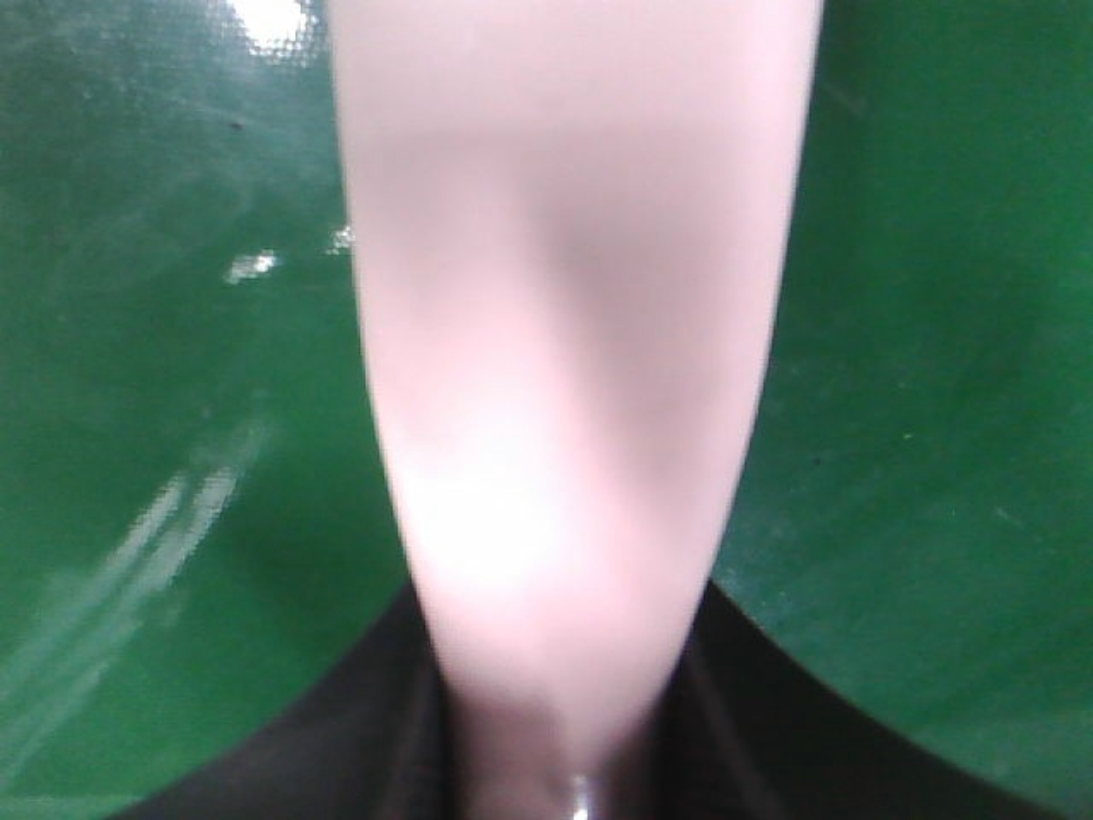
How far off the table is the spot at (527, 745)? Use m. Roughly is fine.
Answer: 0.07 m
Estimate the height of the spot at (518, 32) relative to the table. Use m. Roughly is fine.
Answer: 0.06 m
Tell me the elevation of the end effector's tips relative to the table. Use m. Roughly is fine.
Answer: 0.04 m
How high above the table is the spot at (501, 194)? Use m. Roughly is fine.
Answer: 0.06 m
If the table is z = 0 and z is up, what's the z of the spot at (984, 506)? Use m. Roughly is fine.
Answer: 0.00 m
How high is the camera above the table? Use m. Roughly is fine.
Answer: 0.13 m
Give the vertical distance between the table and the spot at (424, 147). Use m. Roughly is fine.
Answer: 0.06 m
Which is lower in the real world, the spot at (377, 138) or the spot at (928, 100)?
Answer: the spot at (928, 100)
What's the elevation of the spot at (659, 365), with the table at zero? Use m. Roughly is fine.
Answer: 0.06 m
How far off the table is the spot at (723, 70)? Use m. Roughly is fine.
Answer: 0.06 m
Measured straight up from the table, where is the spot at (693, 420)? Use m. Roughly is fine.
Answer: 0.06 m
